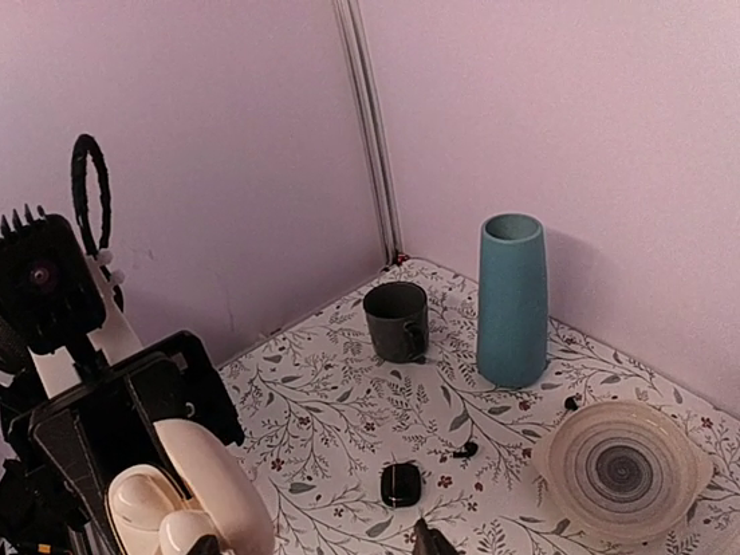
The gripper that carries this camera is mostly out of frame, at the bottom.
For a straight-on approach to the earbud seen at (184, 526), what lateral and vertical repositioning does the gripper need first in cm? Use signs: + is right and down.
-3.1, -0.3

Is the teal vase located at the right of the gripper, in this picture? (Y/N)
Y.

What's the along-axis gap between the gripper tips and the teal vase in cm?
38.0

